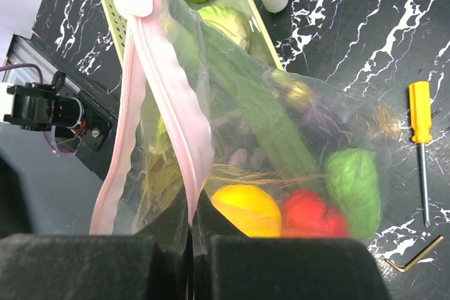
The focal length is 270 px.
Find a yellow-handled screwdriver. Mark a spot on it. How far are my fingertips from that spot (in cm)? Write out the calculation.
Where the fingertips would meet: pixel (180, 185), depth ≈ 14.9 cm
Yellow-handled screwdriver: pixel (419, 87), depth ≈ 29.8 cm
Forward = object depth − fingertip depth = 29.8 − 14.9 = 14.9 cm
Right of the fingertips ≈ 25.8 cm
Down from the fingertips ≈ -9.0 cm
Distance = √(forward² + right² + down²) = √(14.9² + 25.8² + (-9.0)²) = 31.1 cm
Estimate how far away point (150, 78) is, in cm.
10.9
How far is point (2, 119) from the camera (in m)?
0.434
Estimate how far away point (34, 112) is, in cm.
45.7
